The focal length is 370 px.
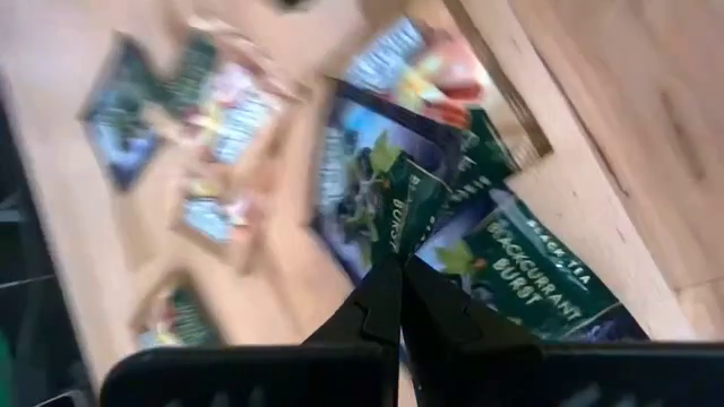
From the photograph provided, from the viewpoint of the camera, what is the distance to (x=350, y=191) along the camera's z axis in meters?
0.14

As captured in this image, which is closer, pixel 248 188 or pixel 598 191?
pixel 598 191

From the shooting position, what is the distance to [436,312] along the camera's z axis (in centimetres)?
6.9

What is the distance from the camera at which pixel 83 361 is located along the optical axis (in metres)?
0.28

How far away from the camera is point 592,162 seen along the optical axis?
4.16 inches

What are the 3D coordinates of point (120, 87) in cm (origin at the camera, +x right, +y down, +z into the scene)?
(-15.4, -7.2, 22.4)

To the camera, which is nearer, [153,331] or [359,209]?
[359,209]

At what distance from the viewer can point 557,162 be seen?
0.11 metres

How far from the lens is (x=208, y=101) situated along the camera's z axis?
176 millimetres

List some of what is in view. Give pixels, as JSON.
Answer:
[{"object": "dark green-navy sachet", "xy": [385, 193]}]

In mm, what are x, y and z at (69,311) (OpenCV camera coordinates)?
(-239, 86, 288)

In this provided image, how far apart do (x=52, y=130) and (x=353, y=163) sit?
28.2 centimetres

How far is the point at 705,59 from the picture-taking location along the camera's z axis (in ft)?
0.30

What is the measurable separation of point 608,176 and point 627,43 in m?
0.04

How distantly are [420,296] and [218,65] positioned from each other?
153 millimetres

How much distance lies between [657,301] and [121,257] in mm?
283

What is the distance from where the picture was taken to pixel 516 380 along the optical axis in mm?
40

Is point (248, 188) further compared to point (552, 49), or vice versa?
point (248, 188)
